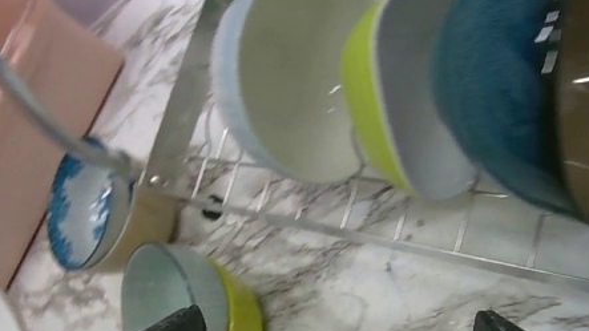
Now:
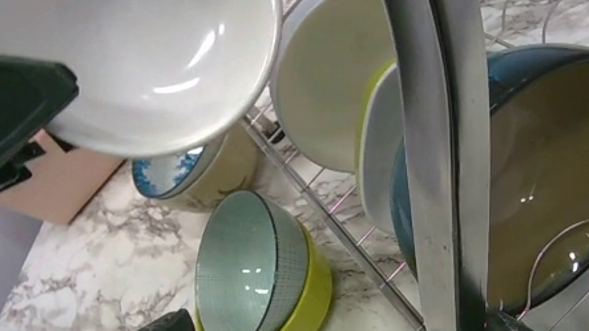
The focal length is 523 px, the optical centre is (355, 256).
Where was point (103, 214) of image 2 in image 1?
[24, 299]
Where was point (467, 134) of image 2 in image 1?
moved
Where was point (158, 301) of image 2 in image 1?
out of view
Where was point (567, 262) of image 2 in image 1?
moved
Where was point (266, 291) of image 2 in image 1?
out of view
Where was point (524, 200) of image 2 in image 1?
moved
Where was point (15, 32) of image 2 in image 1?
out of view
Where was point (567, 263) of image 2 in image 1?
moved
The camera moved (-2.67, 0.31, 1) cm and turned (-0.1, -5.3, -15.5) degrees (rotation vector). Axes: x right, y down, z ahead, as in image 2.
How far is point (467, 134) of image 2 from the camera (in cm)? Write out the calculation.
In image 1: it moved, so can't triangulate
Depth ≈ 10.6 cm
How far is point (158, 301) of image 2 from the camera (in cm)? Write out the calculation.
In image 1: out of view, so can't triangulate
Depth ≈ 52.4 cm
